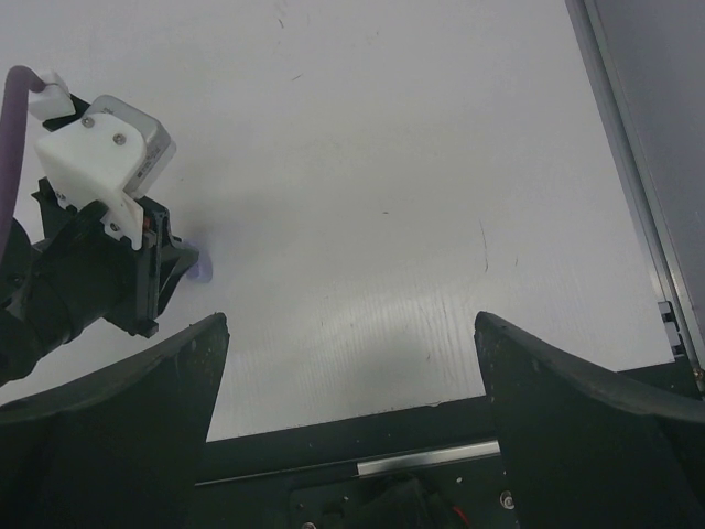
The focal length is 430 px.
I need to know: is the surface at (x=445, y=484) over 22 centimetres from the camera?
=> yes
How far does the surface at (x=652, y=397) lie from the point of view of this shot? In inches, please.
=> approx. 3.0 inches
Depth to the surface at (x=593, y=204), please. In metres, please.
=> approx. 0.389 metres
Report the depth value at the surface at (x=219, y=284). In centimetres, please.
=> approx. 41.4 centimetres
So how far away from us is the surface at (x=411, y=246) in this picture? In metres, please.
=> approx. 0.400 metres
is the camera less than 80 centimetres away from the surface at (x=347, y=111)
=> yes
